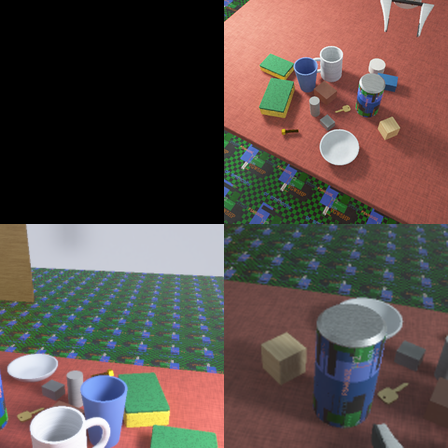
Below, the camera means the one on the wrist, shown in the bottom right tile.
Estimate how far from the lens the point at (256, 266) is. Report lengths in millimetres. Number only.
2388
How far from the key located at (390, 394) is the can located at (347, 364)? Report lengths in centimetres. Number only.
12.5
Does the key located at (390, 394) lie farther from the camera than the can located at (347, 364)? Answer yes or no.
yes
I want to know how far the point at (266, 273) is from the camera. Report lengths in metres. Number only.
2.313
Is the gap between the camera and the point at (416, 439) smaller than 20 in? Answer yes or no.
yes
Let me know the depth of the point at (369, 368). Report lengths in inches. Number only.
12.9
